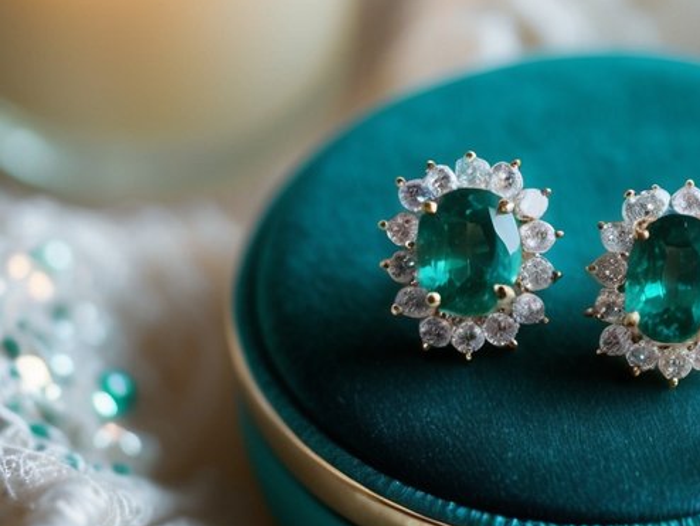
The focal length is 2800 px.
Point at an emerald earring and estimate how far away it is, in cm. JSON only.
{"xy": [676, 282], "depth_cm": 24.3}
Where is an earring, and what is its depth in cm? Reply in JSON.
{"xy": [471, 253], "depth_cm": 24.6}
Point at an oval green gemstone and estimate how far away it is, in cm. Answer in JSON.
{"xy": [468, 251], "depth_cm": 24.6}
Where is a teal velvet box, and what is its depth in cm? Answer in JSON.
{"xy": [559, 417], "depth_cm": 24.4}
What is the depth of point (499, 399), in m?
0.246
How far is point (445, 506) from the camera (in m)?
0.239
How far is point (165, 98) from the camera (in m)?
0.293
